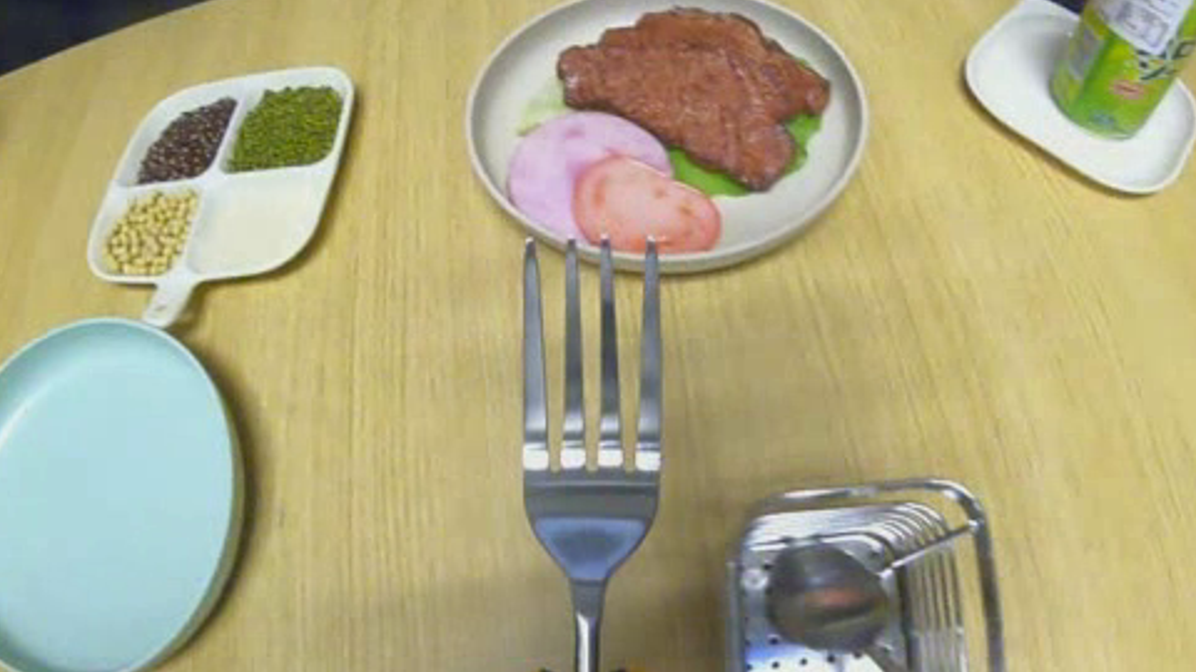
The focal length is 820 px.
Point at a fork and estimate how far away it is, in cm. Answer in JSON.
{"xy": [581, 484], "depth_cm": 15.8}
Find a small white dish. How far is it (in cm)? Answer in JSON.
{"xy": [1134, 165], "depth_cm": 37.6}
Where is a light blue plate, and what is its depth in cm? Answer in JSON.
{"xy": [95, 464], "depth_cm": 36.1}
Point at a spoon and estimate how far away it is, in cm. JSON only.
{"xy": [825, 596], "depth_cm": 26.2}
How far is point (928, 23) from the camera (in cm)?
44.3
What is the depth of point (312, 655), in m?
0.316
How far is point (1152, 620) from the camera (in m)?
0.273
